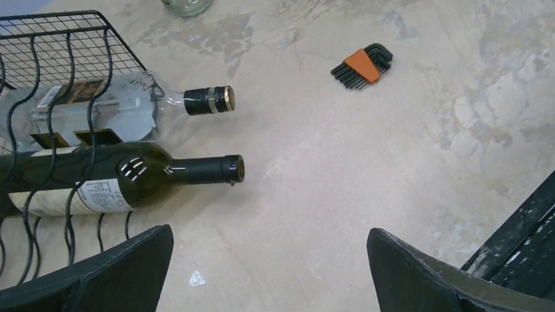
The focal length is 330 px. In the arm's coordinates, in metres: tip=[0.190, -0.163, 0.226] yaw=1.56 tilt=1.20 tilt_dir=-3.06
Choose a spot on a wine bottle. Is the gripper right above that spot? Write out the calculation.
Wine bottle: at (137, 173)
Going straight down, the gripper lands at: (323, 271)
Error right in the picture ≈ -0.175 m
Error up in the picture ≈ 0.090 m
Picture right, in the arm's axes = (cos(yaw), sin(yaw)) = (cos(1.56), sin(1.56)) = (0.011, 1.000)
Picture up, in the arm's axes = (-sin(yaw), cos(yaw)) = (-1.000, 0.011)
Move = error right · picture right + error up · picture up = -0.175 · (0.011, 1.000) + 0.090 · (-1.000, 0.011) = (-0.092, -0.174) m
New position = tip + move = (0.190, -0.163) + (-0.092, -0.174) = (0.098, -0.337) m
Distance to move = √((-0.092)² + (-0.174)²) = 0.197 m
Lined up (within 0.02 m)? 0.197 ≥ 0.02, so no
